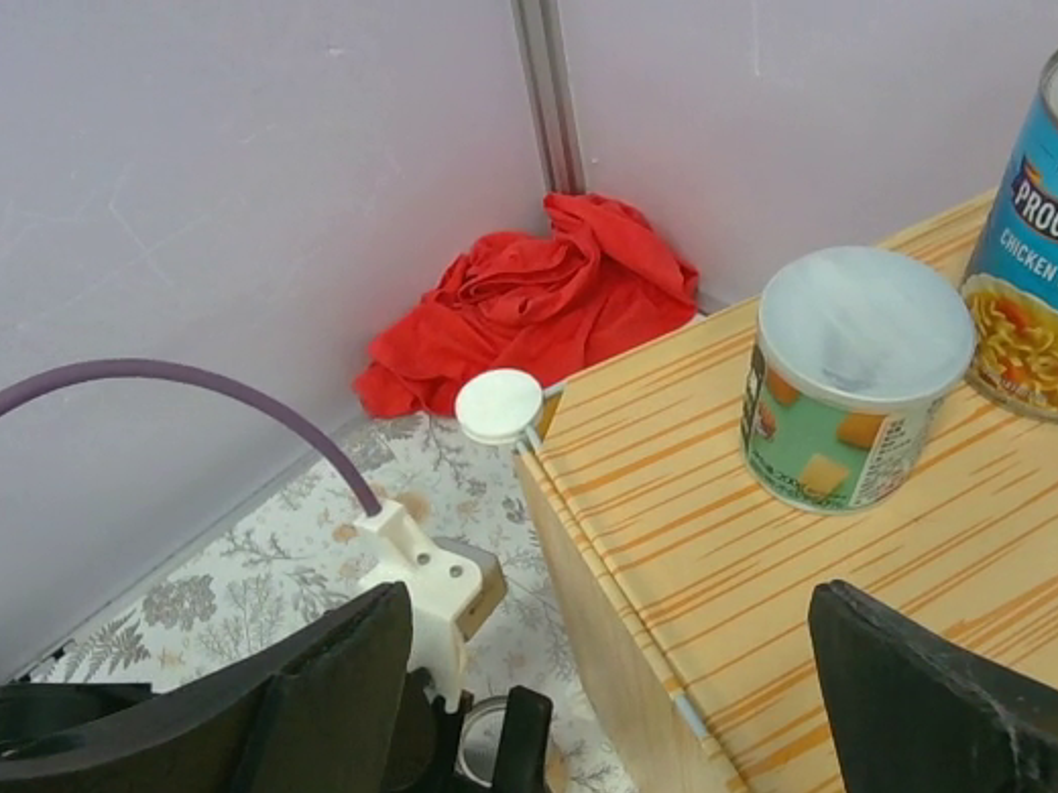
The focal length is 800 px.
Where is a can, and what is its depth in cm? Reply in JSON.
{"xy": [863, 346], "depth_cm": 24.5}
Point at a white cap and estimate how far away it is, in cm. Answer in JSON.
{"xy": [497, 405], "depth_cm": 32.0}
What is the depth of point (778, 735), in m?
0.244
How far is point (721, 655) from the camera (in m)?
0.260
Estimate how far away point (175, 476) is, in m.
0.702
